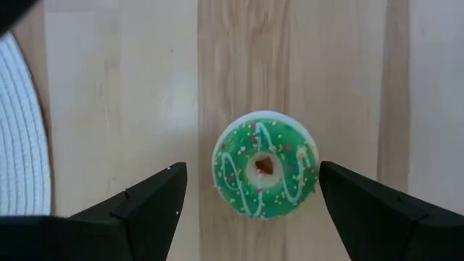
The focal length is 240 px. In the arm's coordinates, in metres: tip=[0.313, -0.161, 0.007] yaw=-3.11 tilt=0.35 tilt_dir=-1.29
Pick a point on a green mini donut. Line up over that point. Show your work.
Green mini donut: pixel (264, 154)
Where the gripper would land: (255, 173)
Offset right in the picture: about 0.004 m
Offset up in the picture: about 0.010 m
Picture right, in the arm's axes = (cos(yaw), sin(yaw)) = (cos(-3.11), sin(-3.11)) = (-1.000, -0.032)
Picture up, in the arm's axes = (-sin(yaw), cos(yaw)) = (0.032, -1.000)
Move = offset right * picture right + offset up * picture up = 0.004 * (-1.000, -0.032) + 0.010 * (0.032, -1.000) = (-0.004, -0.010) m
Goal = tip + move = (0.313, -0.161) + (-0.004, -0.010) = (0.309, -0.171) m
Length of the move = sqrt((-0.004)^2 + (-0.010)^2) = 0.011 m
Lined up to begin with (within 0.02 m)? 0.011 < 0.02, so yes
